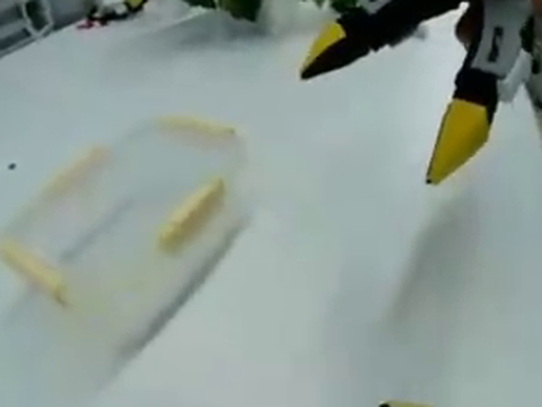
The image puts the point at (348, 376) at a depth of 226mm.
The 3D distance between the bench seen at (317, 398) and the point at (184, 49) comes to 649mm.
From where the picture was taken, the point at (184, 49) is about 685mm away.
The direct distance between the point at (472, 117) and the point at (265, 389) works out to 193mm.
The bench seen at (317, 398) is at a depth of 214mm.
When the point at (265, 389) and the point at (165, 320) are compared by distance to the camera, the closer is the point at (265, 389).
